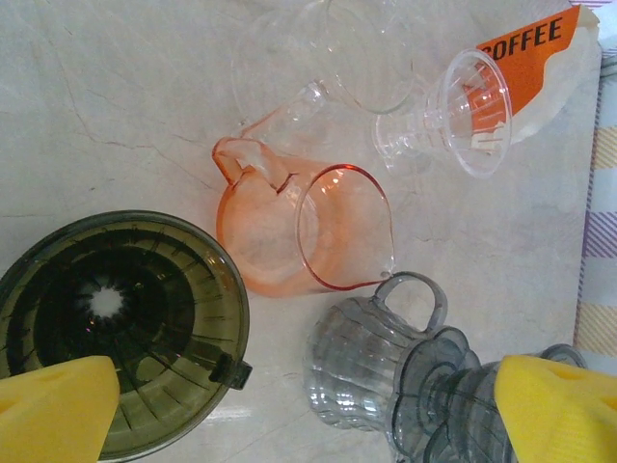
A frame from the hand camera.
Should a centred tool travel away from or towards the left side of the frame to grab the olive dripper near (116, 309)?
towards

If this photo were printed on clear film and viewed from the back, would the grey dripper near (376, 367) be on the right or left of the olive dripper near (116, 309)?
left

